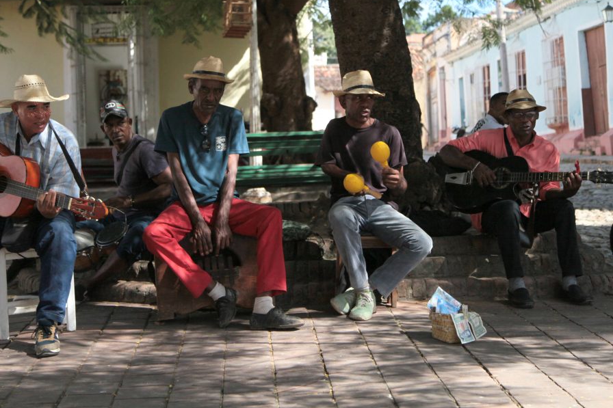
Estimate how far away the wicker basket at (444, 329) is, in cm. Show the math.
Endpoints: (446, 314), (446, 343)
Real span ≈ 17.3 cm
Apparent span = 343 − 314 = 29 px
Focal length ≈ 860 px
Depth = focal length × real span / apparent span = 860 × 17.3 / 29 = 513.0 cm
